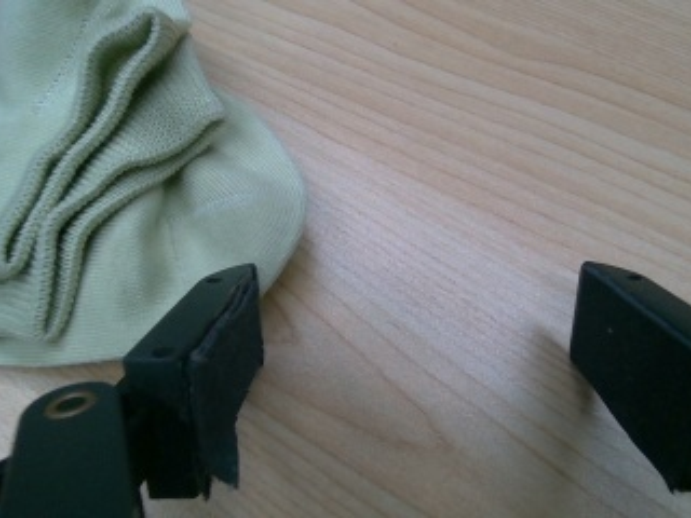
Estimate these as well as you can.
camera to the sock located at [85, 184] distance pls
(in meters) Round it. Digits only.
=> 0.10
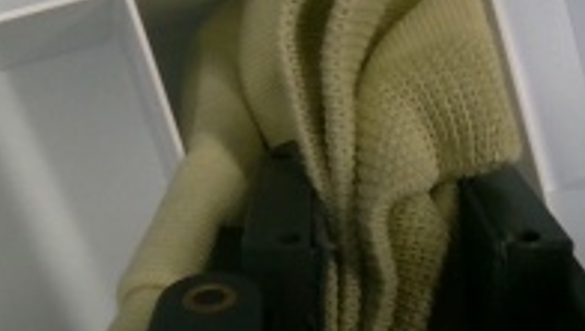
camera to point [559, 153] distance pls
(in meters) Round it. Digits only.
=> 0.18
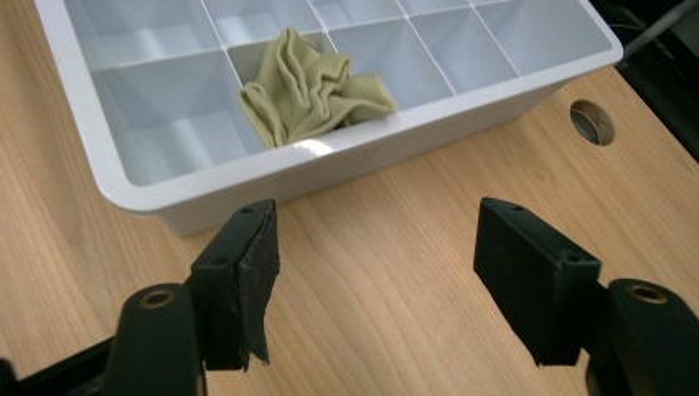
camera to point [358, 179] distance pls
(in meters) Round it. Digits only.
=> 0.24
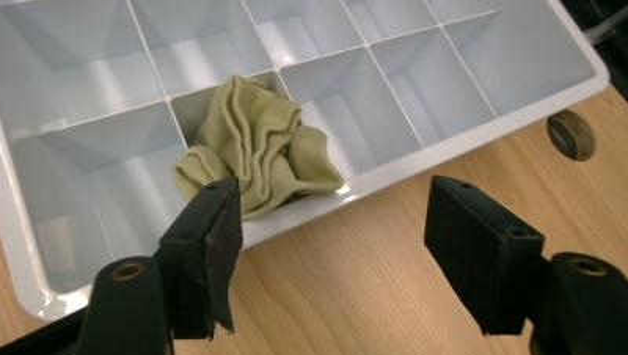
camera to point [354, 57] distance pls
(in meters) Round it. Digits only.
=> 0.21
